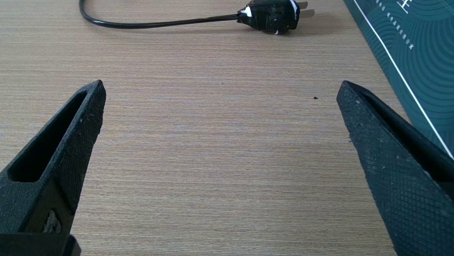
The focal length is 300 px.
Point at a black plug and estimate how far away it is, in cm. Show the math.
Pixel: (271, 12)
Edge pixels: (249, 2), (297, 21)
Size in pixels = sqrt((297 - 249)^2 + (21 - 2)^2) = 52 px
True size ≈ 3.8 cm
Depth = focal length * true size / size in pixels = 300 * 3.8 / 52 = 21.9 cm
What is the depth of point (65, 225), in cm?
7.9
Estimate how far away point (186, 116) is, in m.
0.18
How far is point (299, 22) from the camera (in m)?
0.25
